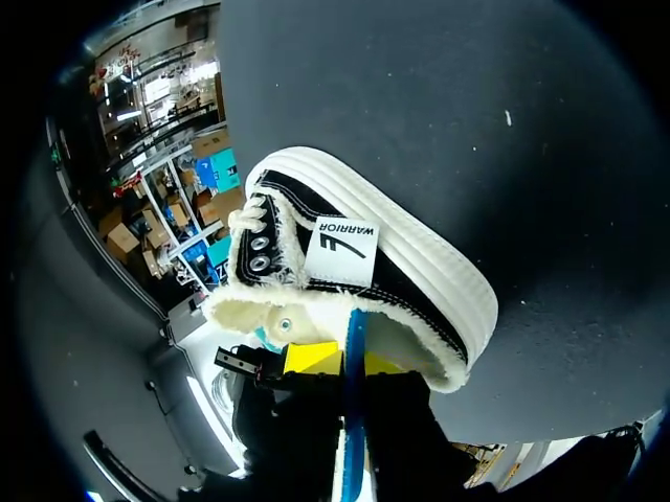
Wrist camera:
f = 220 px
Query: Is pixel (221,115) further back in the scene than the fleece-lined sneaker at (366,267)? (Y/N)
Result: Y
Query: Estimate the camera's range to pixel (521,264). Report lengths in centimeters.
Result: approximately 8.4 cm
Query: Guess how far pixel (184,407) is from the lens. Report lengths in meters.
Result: approximately 2.126 m
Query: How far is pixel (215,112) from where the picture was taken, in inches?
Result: approximately 65.9 in
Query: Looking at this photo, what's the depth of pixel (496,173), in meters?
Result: approximately 0.074 m
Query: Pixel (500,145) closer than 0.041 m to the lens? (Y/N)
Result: N
